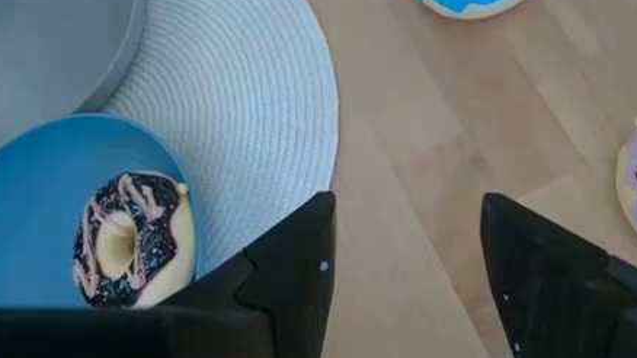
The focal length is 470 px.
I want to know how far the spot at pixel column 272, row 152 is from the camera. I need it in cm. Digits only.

29.9

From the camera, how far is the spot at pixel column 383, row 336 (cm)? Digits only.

25.3

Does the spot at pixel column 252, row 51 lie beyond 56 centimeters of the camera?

No.

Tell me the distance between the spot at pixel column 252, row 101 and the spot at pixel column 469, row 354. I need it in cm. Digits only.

19.9

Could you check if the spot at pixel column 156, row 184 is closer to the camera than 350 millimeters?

Yes.

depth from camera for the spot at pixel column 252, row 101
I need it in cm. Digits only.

31.4

